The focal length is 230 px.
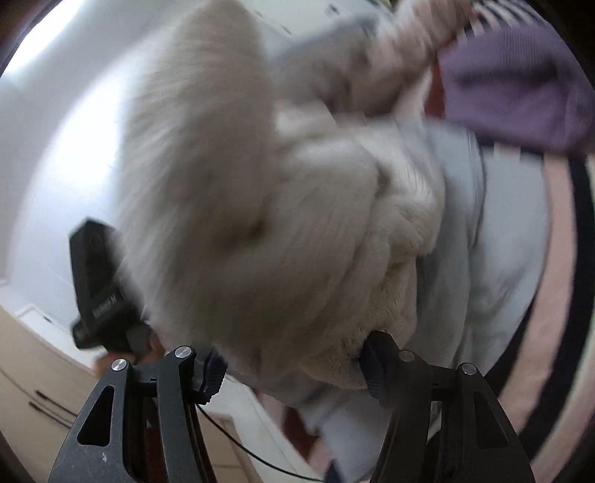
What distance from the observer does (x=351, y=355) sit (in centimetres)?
8.7

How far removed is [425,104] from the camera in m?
0.288

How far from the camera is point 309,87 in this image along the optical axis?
347 millimetres

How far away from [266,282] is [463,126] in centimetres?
29.2

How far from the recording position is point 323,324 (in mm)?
78

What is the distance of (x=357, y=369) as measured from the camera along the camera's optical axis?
0.090 meters

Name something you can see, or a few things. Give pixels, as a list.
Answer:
- striped blanket (557, 230)

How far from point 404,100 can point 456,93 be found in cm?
19.2

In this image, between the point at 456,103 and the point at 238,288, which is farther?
the point at 456,103

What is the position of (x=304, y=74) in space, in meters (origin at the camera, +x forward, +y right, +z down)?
(0.325, 0.021, -0.326)

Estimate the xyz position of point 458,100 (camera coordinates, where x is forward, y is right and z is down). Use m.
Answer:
(0.188, 0.217, -0.199)

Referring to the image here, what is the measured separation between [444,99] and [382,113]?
0.203m

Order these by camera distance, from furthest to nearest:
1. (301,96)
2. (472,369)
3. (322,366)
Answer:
(301,96) > (322,366) > (472,369)

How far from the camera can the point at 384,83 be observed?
1.188 feet

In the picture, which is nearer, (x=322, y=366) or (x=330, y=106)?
(x=322, y=366)

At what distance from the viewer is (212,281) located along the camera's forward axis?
6.7cm

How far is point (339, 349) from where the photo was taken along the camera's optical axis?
0.282ft

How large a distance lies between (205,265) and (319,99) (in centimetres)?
44.6
